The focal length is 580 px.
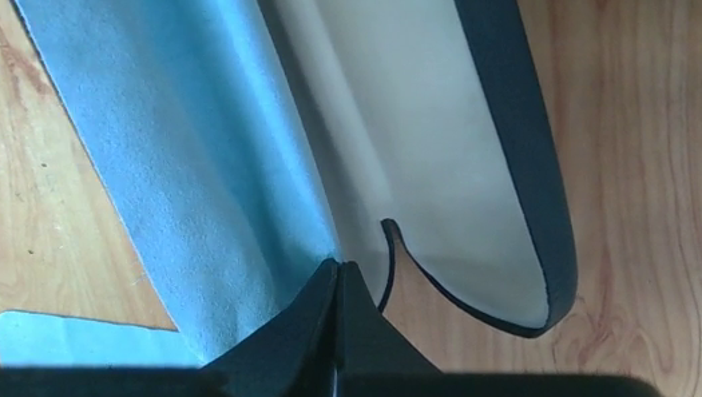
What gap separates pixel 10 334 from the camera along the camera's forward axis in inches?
8.26

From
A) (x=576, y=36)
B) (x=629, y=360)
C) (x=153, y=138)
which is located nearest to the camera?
(x=153, y=138)

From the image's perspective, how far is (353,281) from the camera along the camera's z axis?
0.425ft

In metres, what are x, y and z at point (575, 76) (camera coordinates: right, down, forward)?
(0.056, -0.030, 0.142)

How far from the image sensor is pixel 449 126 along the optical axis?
144mm

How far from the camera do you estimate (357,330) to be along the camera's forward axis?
0.098m

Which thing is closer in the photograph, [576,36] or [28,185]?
[576,36]

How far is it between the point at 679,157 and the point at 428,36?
7.1 cm

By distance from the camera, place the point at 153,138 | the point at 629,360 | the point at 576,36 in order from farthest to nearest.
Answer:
the point at 629,360 → the point at 576,36 → the point at 153,138

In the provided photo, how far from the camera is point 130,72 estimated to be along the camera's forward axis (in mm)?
115

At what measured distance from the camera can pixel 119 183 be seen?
4.58 inches

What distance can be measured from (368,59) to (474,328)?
0.087 metres

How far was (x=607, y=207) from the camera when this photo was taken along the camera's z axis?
0.500 feet

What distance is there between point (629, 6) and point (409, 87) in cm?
5.5

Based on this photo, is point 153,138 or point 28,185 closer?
point 153,138

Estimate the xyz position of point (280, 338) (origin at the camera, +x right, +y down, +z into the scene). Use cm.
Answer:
(-1.2, 2.3, 9.4)

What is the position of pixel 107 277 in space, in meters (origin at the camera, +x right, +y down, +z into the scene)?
(-0.081, 0.026, 0.193)

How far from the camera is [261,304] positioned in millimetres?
134

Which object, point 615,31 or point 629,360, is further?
point 629,360

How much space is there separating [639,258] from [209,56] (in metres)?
0.124

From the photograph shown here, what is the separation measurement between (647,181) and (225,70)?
0.110 m

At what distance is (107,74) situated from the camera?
113 millimetres
